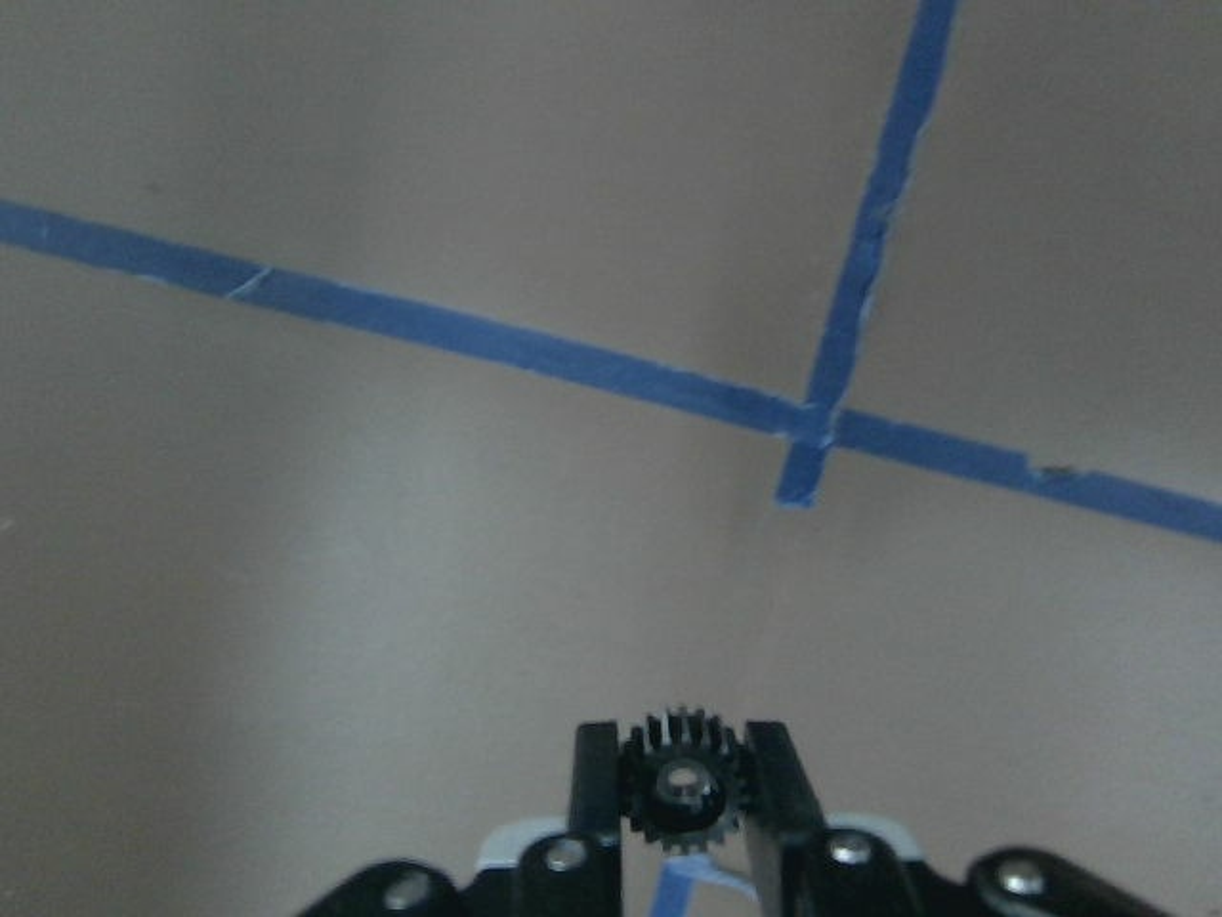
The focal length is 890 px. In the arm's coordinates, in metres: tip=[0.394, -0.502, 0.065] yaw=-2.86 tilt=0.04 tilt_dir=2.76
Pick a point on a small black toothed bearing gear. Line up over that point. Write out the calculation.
Small black toothed bearing gear: pixel (680, 763)
Spot straight below the gripper: (680, 778)
Error right in the image ≈ -0.001 m
Error up in the image ≈ 0.009 m
Image right, in the arm's axes = (cos(yaw), sin(yaw)) = (cos(-2.86), sin(-2.86)) = (-0.961, -0.278)
Image up, in the arm's axes = (-sin(yaw), cos(yaw)) = (0.278, -0.961)
Move = error right × image right + error up × image up = -0.001 × (-0.961, -0.278) + 0.009 × (0.278, -0.961) = (0.003, -0.008) m
Target = tip + move = (0.394, -0.502) + (0.003, -0.008) = (0.397, -0.510) m
Distance to move = √(0.003² + (-0.008)²) = 0.009 m
Already lined up (within 0.02 m)? 0.009 < 0.02, so yes
